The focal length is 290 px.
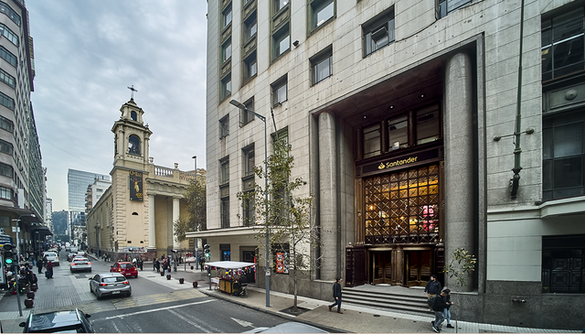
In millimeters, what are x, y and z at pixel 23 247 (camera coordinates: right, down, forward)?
(-41674, 12453, 44500)

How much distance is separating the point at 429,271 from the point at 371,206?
4.94 meters

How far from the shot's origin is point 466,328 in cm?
1066

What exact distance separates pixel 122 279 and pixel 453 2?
23749 millimetres

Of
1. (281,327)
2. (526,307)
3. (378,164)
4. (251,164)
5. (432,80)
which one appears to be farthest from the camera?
(251,164)

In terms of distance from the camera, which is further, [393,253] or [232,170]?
[232,170]

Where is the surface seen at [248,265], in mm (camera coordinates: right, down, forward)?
(-2848, 6343, 18469)

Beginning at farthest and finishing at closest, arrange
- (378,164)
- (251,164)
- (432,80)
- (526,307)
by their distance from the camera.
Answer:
(251,164) > (378,164) > (432,80) > (526,307)

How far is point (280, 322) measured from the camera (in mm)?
12656

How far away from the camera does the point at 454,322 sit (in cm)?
1121

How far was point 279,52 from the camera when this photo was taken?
73.2 feet

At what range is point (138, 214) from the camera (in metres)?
46.9

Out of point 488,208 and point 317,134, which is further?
point 317,134

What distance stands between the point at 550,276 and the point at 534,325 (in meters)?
1.81

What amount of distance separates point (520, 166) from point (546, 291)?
4.56 meters

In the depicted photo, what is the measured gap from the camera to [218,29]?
2930cm

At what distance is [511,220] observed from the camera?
423 inches

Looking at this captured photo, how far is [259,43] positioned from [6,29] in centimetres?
3512

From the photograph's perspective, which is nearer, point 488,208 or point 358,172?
point 488,208

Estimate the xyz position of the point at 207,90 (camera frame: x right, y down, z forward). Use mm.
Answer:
(-8967, -8143, 30484)

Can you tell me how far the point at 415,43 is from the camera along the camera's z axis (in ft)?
45.6

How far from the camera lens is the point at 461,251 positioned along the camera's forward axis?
10234mm

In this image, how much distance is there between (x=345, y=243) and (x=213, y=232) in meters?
10.6
